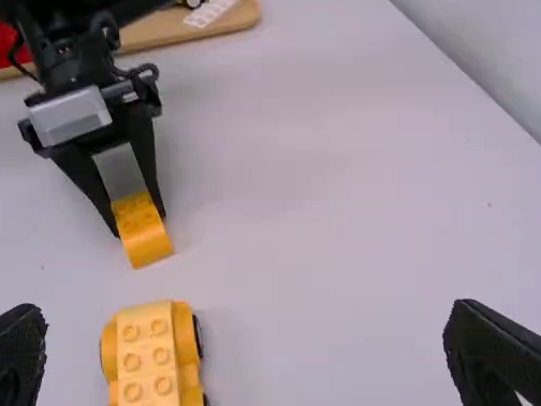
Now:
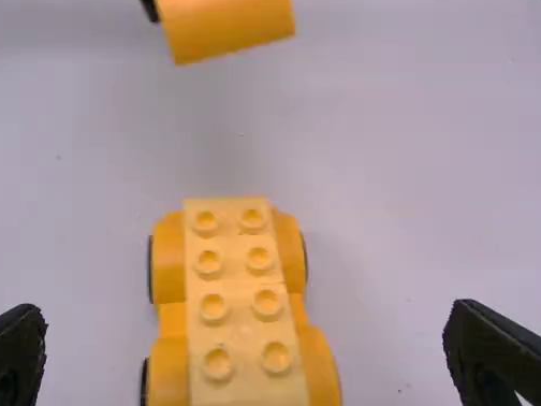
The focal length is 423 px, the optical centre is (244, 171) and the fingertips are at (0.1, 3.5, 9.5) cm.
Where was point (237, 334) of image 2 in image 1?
out of view
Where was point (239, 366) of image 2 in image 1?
out of view
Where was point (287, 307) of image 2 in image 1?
[175, 384]
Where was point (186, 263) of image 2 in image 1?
[118, 361]
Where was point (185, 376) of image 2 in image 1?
out of view
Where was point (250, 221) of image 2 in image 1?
[156, 329]
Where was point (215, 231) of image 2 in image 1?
[134, 338]
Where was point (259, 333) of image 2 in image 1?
[156, 404]
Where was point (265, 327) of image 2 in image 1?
[160, 399]
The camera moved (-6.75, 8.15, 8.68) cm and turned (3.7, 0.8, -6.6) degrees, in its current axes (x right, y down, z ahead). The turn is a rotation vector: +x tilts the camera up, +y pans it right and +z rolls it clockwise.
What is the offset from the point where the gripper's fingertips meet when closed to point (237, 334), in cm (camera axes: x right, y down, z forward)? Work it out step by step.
Match in image 1: out of view, so can't triangulate
Depth ≈ 12.1 cm
Right of the camera = (x - centre x) * depth / focal length = (237 - 244) * 12.1 / 423 = -0.2 cm
Down from the camera = (y - centre y) * depth / focal length = (334 - 171) * 12.1 / 423 = 4.7 cm
Offset = (right, down, depth) - fingertips = (-0.2, 4.7, 12.1) - (0.1, 3.5, 9.5) = (-0.3, 1.2, 2.6) cm
If I closed now, would that point be between the fingertips? no
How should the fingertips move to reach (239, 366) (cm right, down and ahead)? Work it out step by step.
Match in image 1: out of view, so can't triangulate
Depth ≈ 11.5 cm
Right of the camera = (x - centre x) * depth / focal length = (239 - 244) * 11.5 / 423 = -0.1 cm
Down from the camera = (y - centre y) * depth / focal length = (366 - 171) * 11.5 / 423 = 5.3 cm
Offset = (right, down, depth) - fingertips = (-0.1, 5.3, 11.5) - (0.1, 3.5, 9.5) = (-0.2, 1.8, 2.0) cm
If I closed now, would that point be between the fingertips? no
